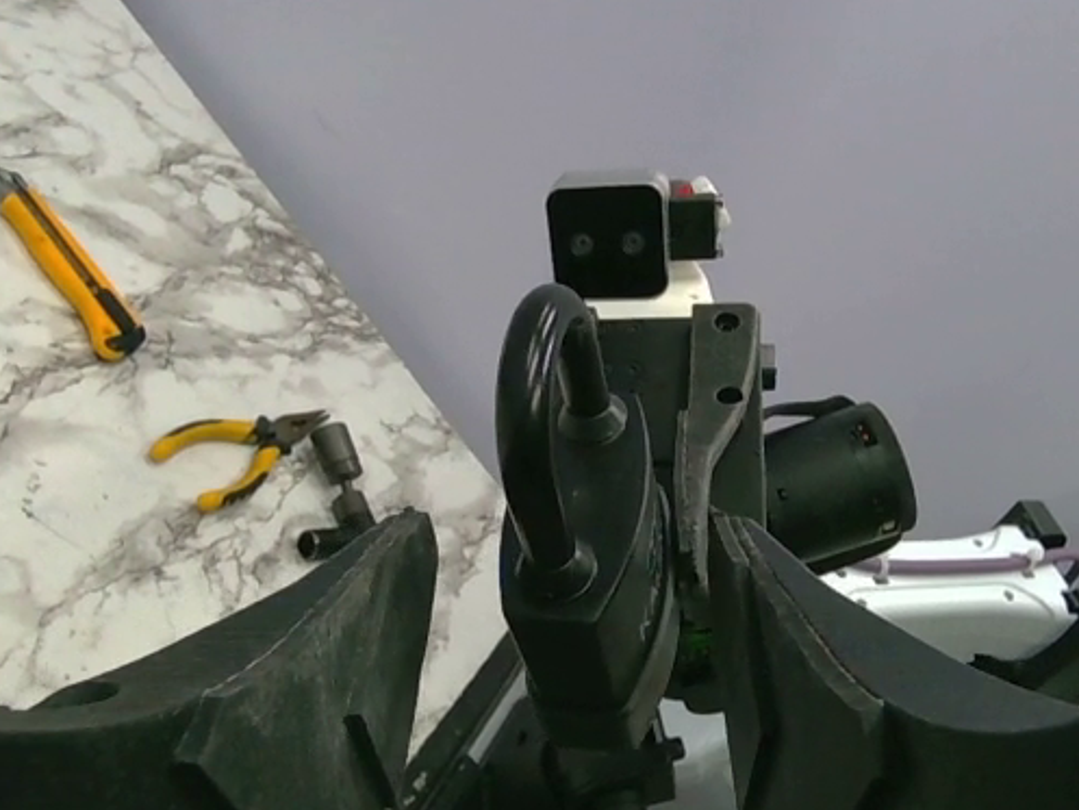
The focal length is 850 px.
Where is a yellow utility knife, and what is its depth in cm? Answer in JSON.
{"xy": [111, 322], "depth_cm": 53.4}
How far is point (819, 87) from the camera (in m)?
0.68
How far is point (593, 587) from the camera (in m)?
0.14
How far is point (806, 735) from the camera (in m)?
0.08
